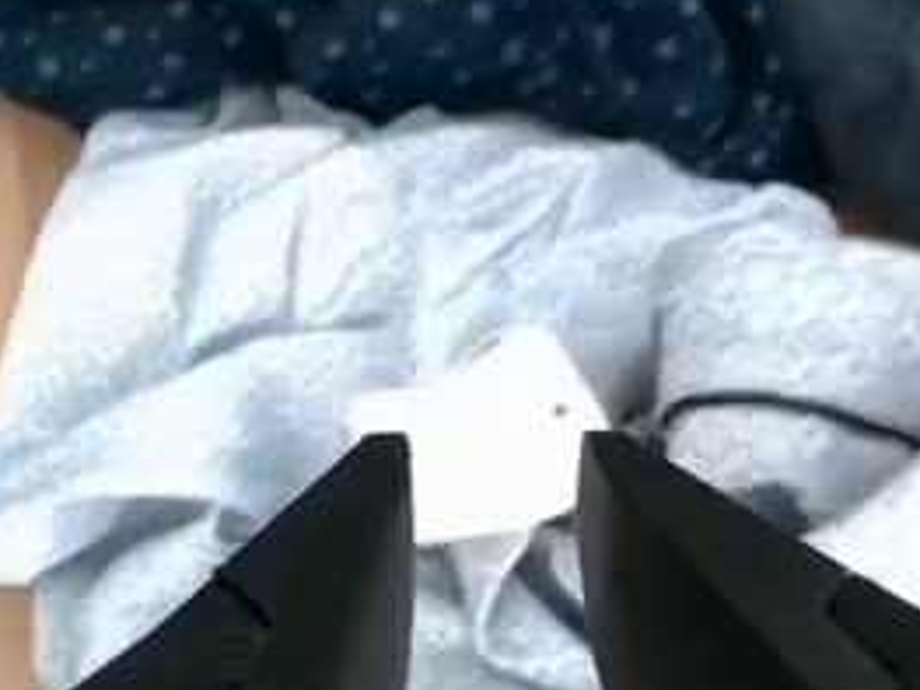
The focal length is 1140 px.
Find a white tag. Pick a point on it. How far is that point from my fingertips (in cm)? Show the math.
Where the fingertips would meet: at (523, 500), depth ≈ 10.9 cm
White tag: at (470, 425), depth ≈ 22.3 cm
Forward = object depth - fingertip depth = 22.3 - 10.9 = 11.4 cm
Right of the fingertips ≈ 0.1 cm
Down from the fingertips ≈ 0.5 cm
Straight-line distance = √(forward² + right² + down²) = √(11.4² + 0.1² + 0.5²) = 11.4 cm
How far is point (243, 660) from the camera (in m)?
0.064
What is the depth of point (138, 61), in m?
0.290
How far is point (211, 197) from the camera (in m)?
0.273
